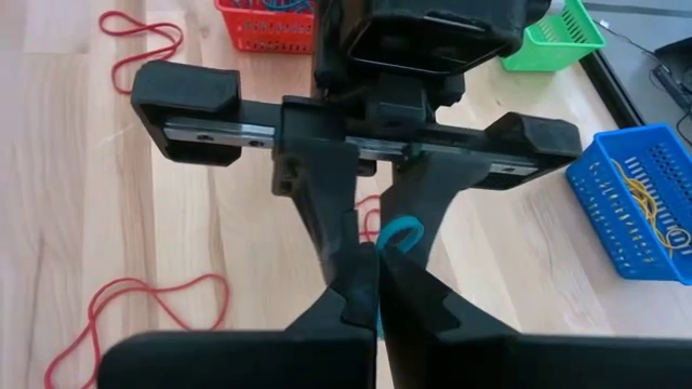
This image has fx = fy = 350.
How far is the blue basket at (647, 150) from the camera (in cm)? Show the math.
Actual size ~ 15.0 cm
Opposite edges: (629, 130), (629, 278)
Size in the image = 278 - 130 = 148 px
Depth = focal length * actual size / size in the image = 350 * 15.0 / 148 = 35.5 cm
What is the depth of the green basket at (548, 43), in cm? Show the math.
Actual size ~ 11.2 cm
Opposite edges: (512, 70), (591, 19)
Size in the image = sqrt((591 - 512)**2 + (70 - 19)**2) = 94 px
Depth = focal length * actual size / size in the image = 350 * 11.2 / 94 = 41.7 cm
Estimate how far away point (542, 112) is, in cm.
42.1
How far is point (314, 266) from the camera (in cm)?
28.0
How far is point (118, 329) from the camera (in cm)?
23.1
